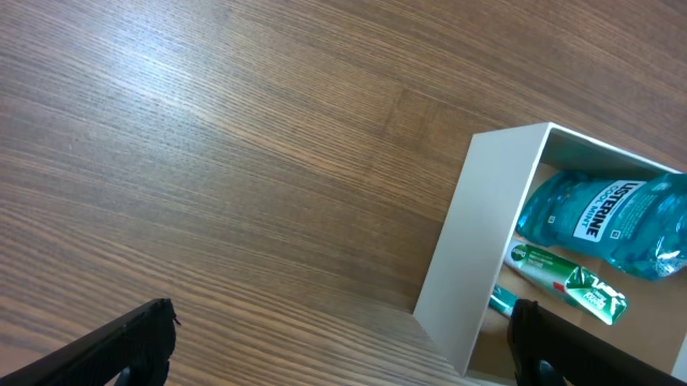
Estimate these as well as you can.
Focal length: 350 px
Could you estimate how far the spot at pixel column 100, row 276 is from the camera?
29.5 cm
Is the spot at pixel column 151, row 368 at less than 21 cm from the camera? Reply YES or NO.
YES
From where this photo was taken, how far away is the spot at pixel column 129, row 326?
7.6 cm
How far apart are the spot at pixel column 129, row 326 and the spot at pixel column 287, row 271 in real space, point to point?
24.4 cm
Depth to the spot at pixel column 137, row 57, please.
28.8 cm
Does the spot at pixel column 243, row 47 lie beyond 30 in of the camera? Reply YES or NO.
NO
